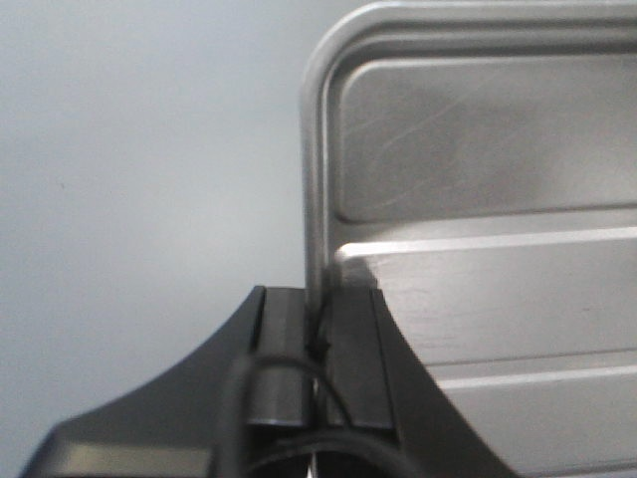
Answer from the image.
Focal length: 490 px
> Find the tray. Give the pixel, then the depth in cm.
(478, 199), 14.1 centimetres
